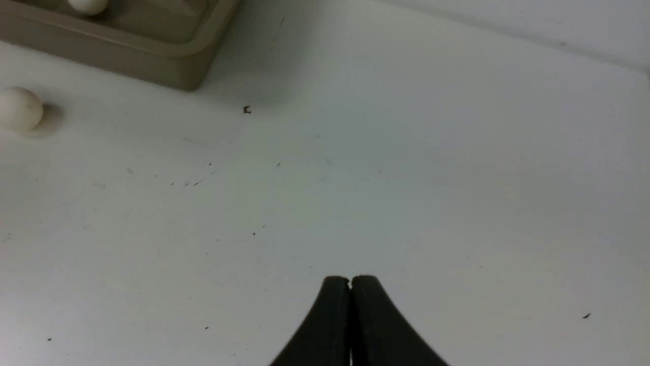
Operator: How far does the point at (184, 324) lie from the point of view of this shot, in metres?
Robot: 0.394 m
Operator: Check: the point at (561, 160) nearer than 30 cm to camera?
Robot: no
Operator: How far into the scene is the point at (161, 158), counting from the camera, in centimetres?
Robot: 47.9 cm
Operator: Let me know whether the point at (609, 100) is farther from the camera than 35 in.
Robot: no
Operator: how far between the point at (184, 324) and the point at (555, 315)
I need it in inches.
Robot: 13.3 in
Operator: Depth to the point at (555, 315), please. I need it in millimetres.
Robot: 433 mm
